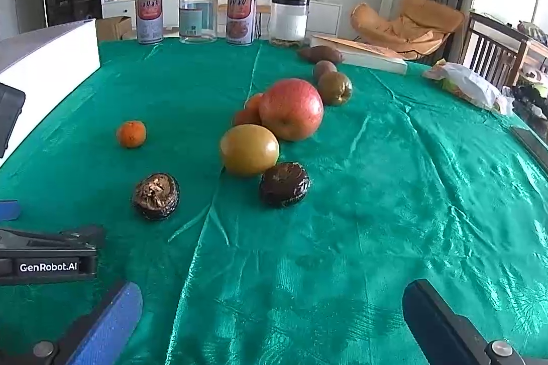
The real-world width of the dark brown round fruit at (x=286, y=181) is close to 42 mm.
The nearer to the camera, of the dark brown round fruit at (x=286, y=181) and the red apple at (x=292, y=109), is the dark brown round fruit.
